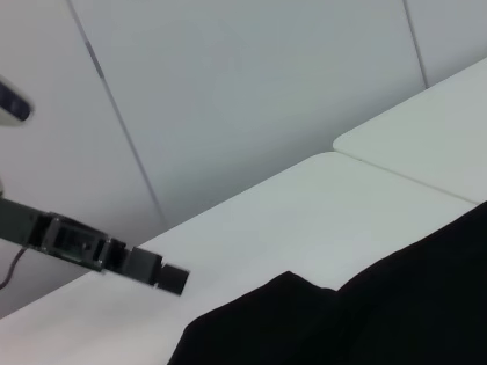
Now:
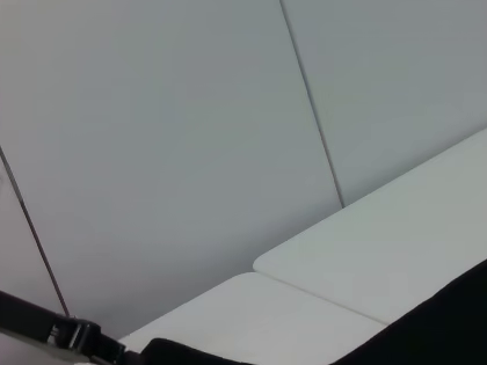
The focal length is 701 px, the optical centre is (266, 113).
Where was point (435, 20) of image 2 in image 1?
out of view
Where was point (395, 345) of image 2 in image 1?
out of view
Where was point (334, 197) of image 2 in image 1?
[418, 77]
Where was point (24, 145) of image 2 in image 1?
[103, 20]
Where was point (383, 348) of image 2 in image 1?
[474, 226]
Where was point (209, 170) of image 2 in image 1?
[288, 49]
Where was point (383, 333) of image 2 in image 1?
[473, 211]
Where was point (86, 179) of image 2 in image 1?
[165, 55]
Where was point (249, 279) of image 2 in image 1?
[327, 159]
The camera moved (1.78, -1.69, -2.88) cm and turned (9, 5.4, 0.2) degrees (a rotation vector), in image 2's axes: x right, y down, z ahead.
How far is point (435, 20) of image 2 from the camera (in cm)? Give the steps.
Match in image 1: out of view, so can't triangulate
Estimated depth ~ 106.1 cm
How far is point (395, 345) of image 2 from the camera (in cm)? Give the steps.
Match in image 1: out of view, so can't triangulate
Estimated depth ~ 61.4 cm
